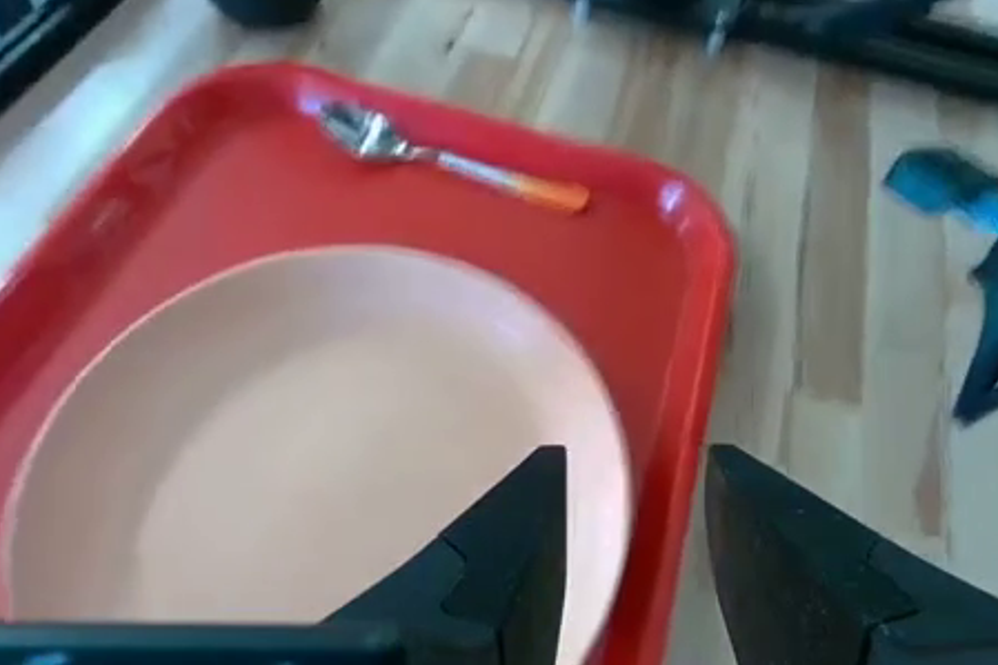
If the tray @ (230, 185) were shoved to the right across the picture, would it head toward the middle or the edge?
the middle
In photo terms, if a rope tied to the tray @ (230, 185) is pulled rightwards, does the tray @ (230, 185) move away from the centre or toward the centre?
toward the centre
